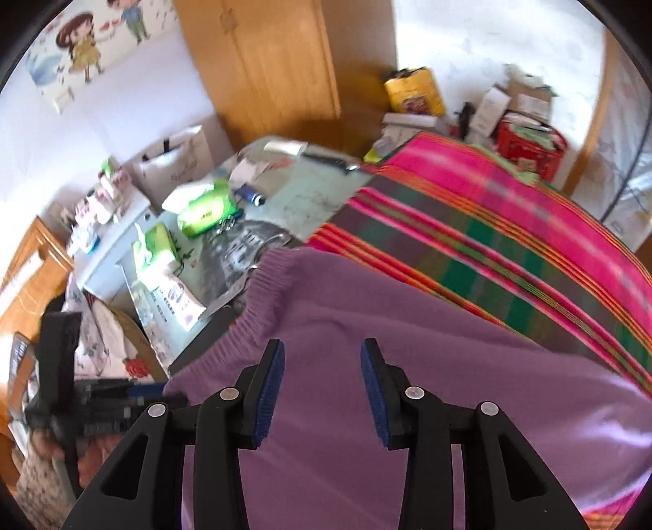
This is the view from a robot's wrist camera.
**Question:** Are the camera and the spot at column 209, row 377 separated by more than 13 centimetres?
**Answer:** yep

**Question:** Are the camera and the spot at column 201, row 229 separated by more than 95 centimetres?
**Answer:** nope

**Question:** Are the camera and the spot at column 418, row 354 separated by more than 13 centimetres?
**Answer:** yep

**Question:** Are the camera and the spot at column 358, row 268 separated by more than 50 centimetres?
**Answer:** nope

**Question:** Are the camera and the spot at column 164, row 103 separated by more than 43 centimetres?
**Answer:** yep

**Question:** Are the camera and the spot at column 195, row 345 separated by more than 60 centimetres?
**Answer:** nope

